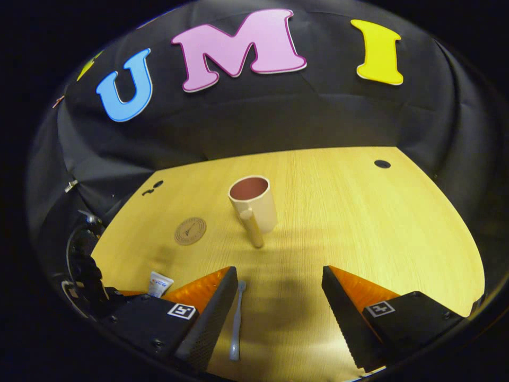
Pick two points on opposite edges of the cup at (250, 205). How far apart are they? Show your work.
Physical size ≈ 6.8 cm
Edge pixels: (235, 209), (273, 200)
Apparent size = sqrt((273 - 235)^2 + (209 - 200)^2) = 39 px
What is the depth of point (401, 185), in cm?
34.8
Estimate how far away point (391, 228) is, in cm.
26.4
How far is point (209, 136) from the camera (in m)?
0.521
